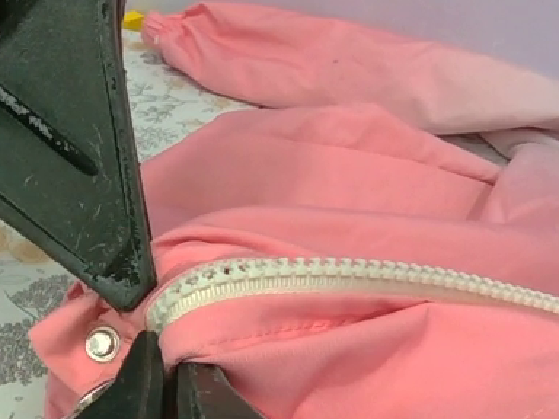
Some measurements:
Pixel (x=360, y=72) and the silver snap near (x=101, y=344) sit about 425 mm from each other.
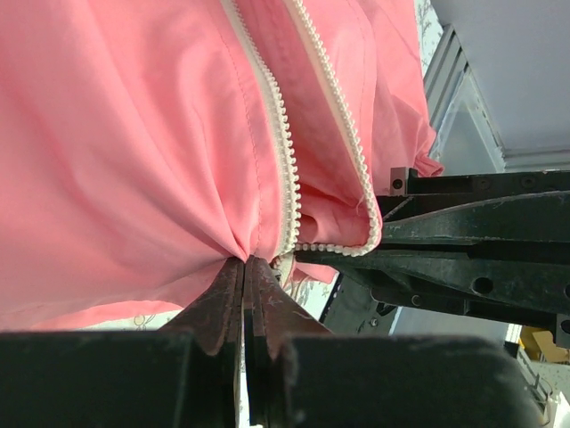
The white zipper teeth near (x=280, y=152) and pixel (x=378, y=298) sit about 124 mm from each other.
